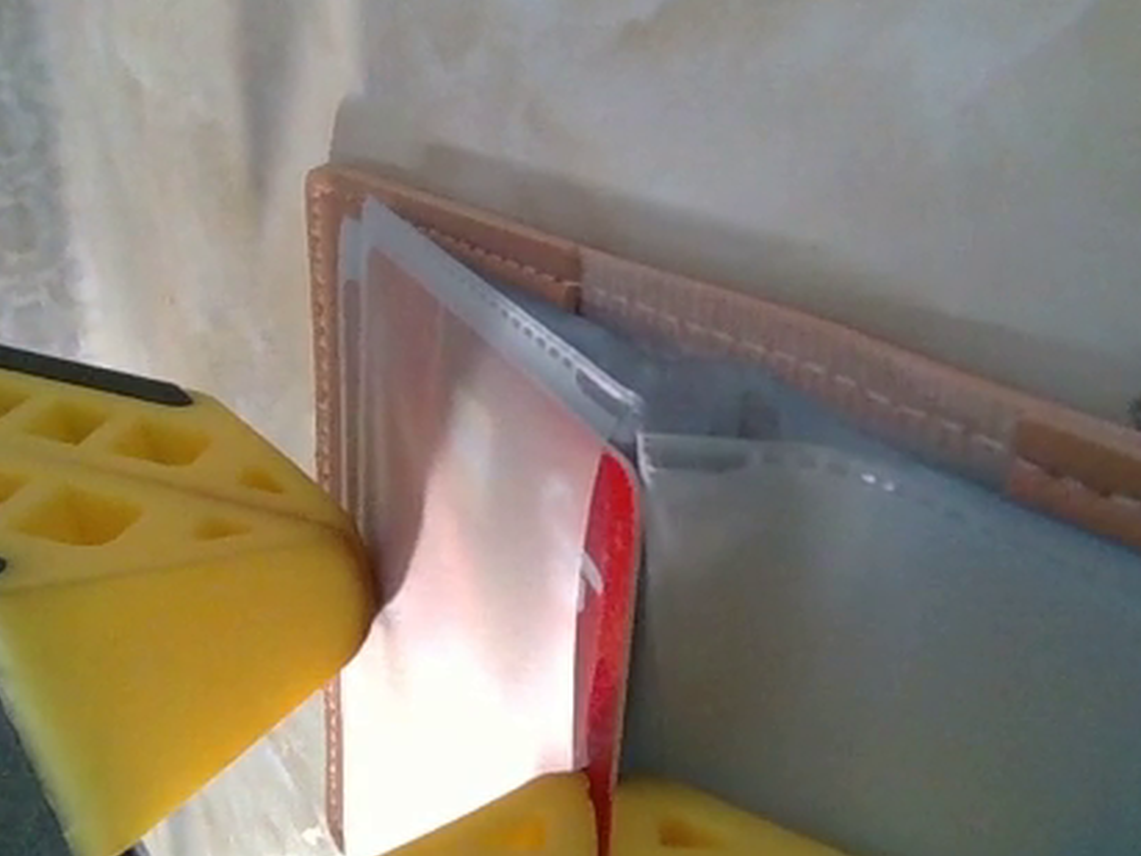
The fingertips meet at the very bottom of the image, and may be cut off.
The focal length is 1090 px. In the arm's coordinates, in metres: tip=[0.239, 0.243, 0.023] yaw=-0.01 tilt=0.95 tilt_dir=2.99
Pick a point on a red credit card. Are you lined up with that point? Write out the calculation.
Red credit card: at (613, 552)
Going straight down, the gripper lands at: (681, 794)
Offset right in the image ≈ -0.003 m
Offset up in the image ≈ 0.025 m
Image right, in the arm's axes = (cos(yaw), sin(yaw)) = (cos(-0.01), sin(-0.01)) = (1.000, -0.010)
Image up, in the arm's axes = (-sin(yaw), cos(yaw)) = (0.010, 1.000)
Move = offset right × image right + offset up × image up = -0.003 × (1.000, -0.010) + 0.025 × (0.010, 1.000) = (-0.003, 0.025) m
Goal = tip + move = (0.239, 0.243) + (-0.003, 0.025) = (0.236, 0.268) m
Distance to move = √((-0.003)² + 0.025²) = 0.025 m
Lined up (within 0.02 m)? 0.025 ≥ 0.02, so no
